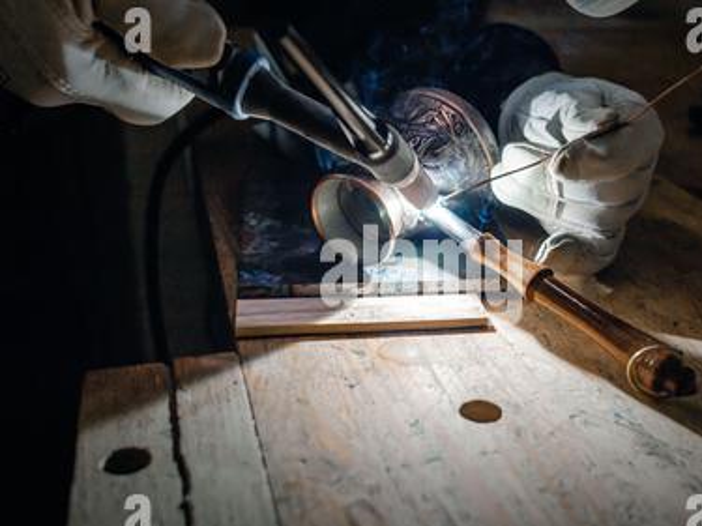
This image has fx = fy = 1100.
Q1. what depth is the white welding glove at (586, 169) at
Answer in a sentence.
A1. The depth of the white welding glove at (586, 169) is 69.3 cm.

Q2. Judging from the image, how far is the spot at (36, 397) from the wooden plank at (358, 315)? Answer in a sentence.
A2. The distance separating the spot at (36, 397) and the wooden plank at (358, 315) is roughly 40.6 cm.

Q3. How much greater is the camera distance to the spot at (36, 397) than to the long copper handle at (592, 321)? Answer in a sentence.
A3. Subtracting the depth of the long copper handle at (592, 321) from that of the spot at (36, 397) gives 31.5 cm.

